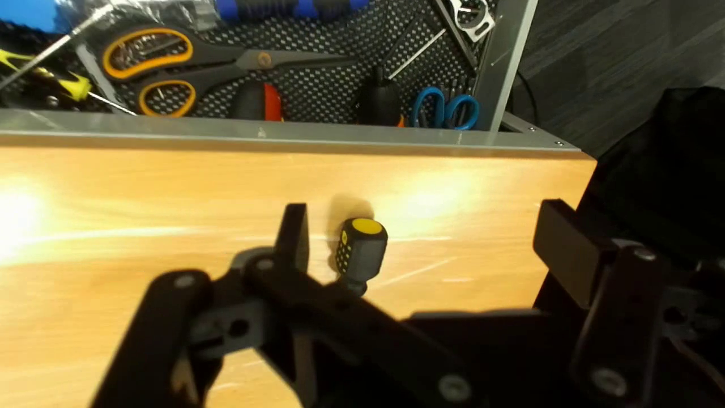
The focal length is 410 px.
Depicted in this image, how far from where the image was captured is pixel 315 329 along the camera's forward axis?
0.090 meters

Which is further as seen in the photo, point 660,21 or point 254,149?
point 660,21

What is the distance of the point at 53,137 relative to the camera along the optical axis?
0.769 ft

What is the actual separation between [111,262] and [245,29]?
0.192 metres

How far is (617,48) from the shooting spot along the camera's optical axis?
1303 millimetres

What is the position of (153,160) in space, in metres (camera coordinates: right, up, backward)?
(-0.124, 0.023, -0.241)

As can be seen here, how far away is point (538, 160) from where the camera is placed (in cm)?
33.3

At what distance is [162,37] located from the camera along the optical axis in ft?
0.967

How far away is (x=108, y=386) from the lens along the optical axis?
0.247 ft

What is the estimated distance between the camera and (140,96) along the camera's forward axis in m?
0.309

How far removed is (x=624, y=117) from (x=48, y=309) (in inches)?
65.36

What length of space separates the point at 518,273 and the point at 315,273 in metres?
0.199

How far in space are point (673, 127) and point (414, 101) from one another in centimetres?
136.1

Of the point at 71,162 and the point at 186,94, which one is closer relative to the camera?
the point at 71,162

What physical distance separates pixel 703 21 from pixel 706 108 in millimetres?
303

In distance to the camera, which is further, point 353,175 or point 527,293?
point 527,293

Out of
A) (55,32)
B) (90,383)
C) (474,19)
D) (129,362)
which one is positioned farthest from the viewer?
(474,19)

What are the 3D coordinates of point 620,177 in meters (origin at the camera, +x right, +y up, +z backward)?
(0.854, 0.075, -1.390)

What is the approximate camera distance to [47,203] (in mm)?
235

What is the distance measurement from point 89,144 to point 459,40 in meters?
0.296

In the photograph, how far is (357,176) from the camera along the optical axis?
28.8 centimetres

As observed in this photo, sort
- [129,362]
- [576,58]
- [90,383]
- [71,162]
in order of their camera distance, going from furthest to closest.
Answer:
[576,58] → [90,383] → [71,162] → [129,362]

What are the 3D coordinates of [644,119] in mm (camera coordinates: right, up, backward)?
(998, 286, -1485)
